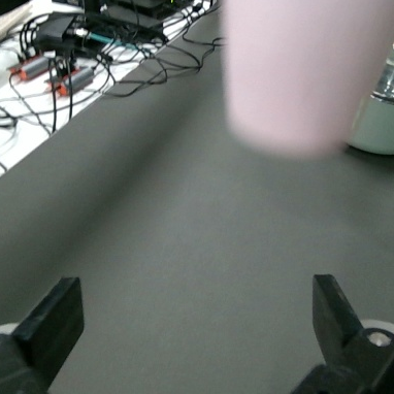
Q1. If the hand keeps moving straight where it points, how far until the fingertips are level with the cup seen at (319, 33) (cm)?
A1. 8.4 cm

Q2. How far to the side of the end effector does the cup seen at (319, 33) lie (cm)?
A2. right: 6.7 cm

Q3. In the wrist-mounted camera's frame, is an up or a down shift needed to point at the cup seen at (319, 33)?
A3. up

